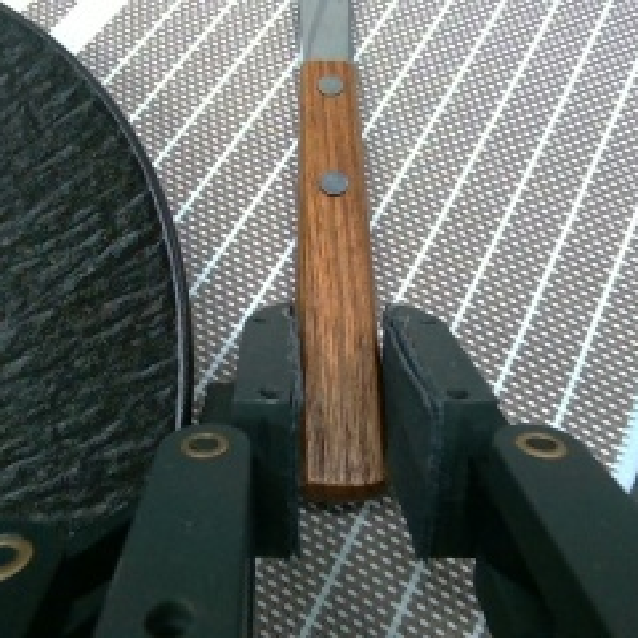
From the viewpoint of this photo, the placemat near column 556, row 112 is 0.14 m away.
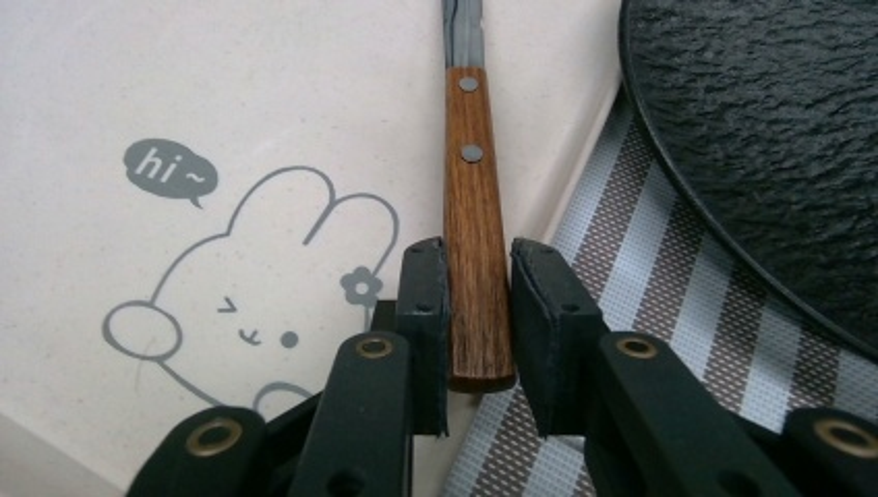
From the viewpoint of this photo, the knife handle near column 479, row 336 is 0.09 m away.
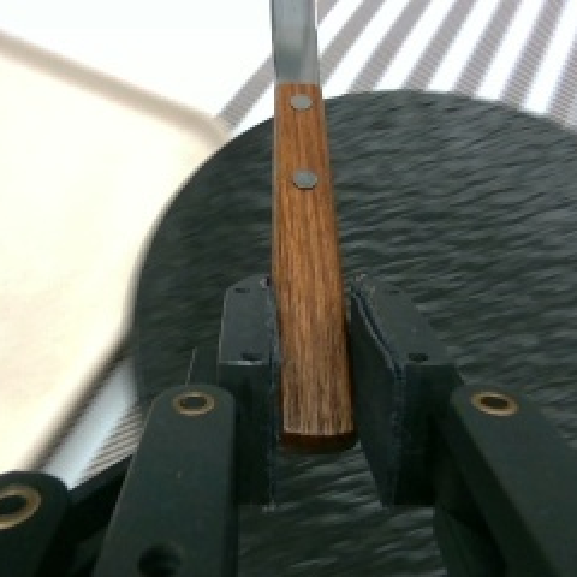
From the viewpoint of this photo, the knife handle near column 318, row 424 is 0.09 m away.
